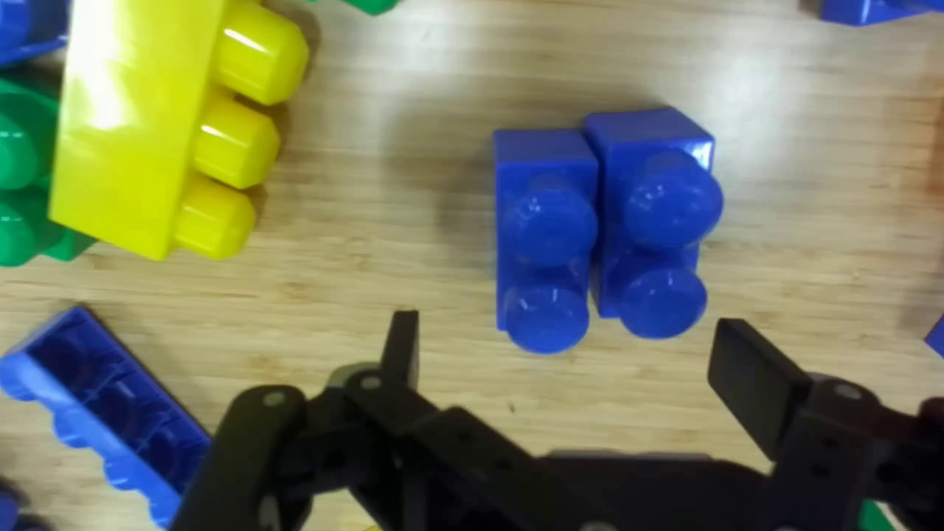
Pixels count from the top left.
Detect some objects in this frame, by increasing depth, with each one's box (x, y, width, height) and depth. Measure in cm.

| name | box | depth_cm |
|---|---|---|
| blue toy block | [585, 108, 138, 231] | 14.4 |
| blue toy block | [493, 130, 106, 224] | 15.8 |
| yellow toy block | [49, 0, 260, 260] | 17.1 |
| blue toy block | [0, 307, 209, 220] | 23.7 |

